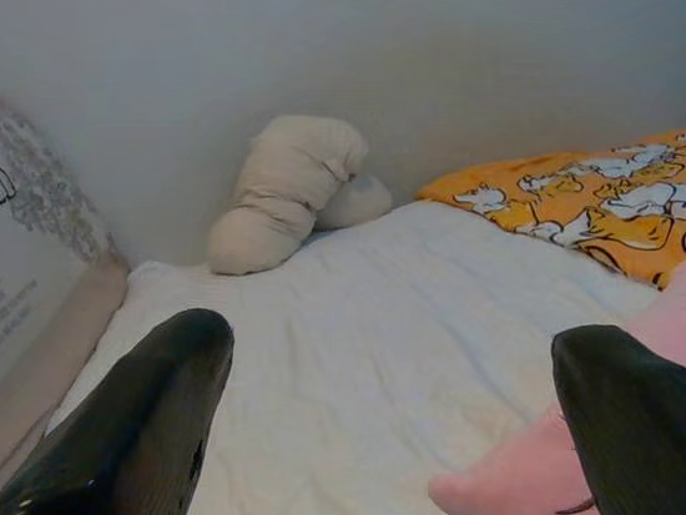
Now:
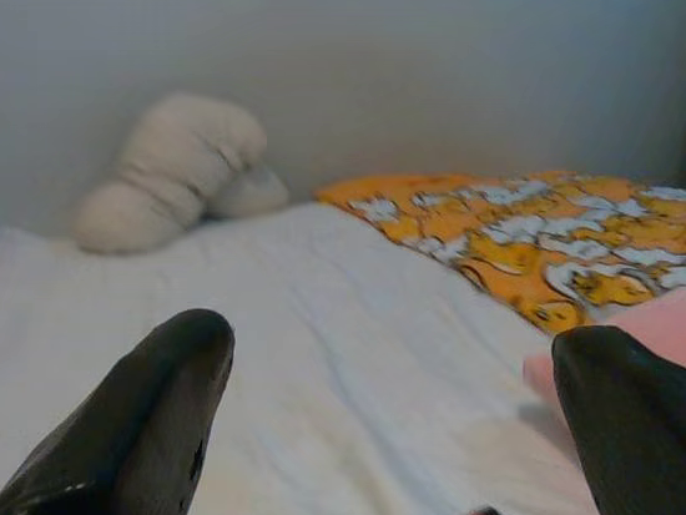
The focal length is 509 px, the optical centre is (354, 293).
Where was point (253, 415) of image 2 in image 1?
[404, 413]
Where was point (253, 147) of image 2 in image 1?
[356, 156]
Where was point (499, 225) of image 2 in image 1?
[620, 199]
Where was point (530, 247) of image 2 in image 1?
[661, 218]
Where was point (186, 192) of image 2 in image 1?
[299, 208]
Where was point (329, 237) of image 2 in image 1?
[441, 234]
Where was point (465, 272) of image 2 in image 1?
[593, 253]
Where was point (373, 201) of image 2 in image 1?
[478, 192]
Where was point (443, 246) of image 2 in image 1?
[562, 229]
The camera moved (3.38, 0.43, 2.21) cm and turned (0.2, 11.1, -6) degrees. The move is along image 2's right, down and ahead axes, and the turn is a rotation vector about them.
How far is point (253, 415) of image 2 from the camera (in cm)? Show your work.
Same point in image 1: (404, 413)
Lens distortion: small
Without the rotation = (404, 413) rotated by (-0.2, -11.1, 6) degrees = (292, 415)
Disparity in x = 292 - 253 = 39 px
Pixels from centre = 292 - 354 = -62 px
Depth = (focal length * move right - pixels from centre * move ahead) / disparity = (509 * 3.38 - (-62) * 2.21) / 39 = (1720.42 - (-137.02)) / 39 = 1857.44 / 39 = 47.6 cm
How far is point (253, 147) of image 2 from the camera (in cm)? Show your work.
Same point in image 1: (356, 156)
Lens distortion: small
Without the rotation = (356, 156) rotated by (-0.2, -11.1, 6) degrees = (271, 152)
Disparity in x = 271 - 253 = 18 px
Pixels from centre = 271 - 354 = -83 px
Depth = (focal length * move right - pixels from centre * move ahead) / disparity = (509 * 3.38 - (-83) * 2.21) / 18 = (1720.42 - (-183.43)) / 18 = 1903.85 / 18 = 105.8 cm
